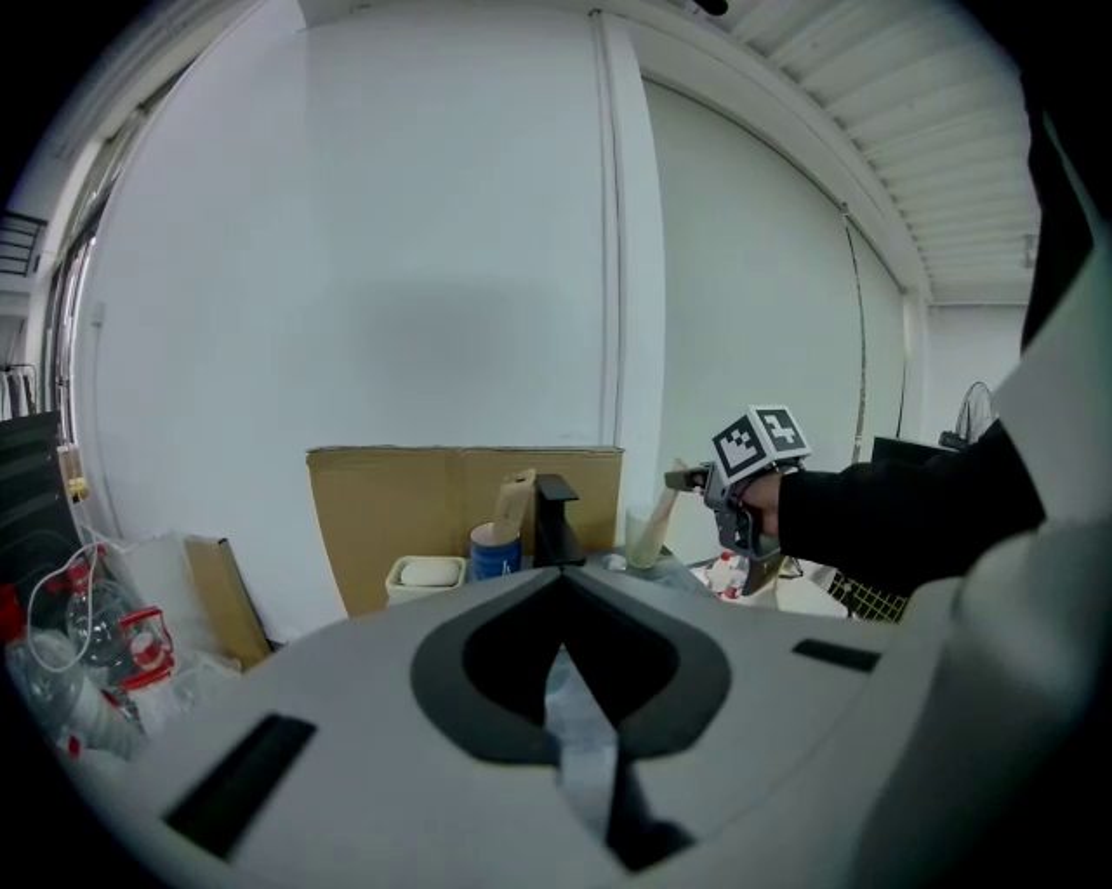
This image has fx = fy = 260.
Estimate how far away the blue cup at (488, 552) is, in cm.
36.7
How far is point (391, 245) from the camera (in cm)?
37.4
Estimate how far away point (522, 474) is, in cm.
31.5
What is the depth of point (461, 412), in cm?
46.0
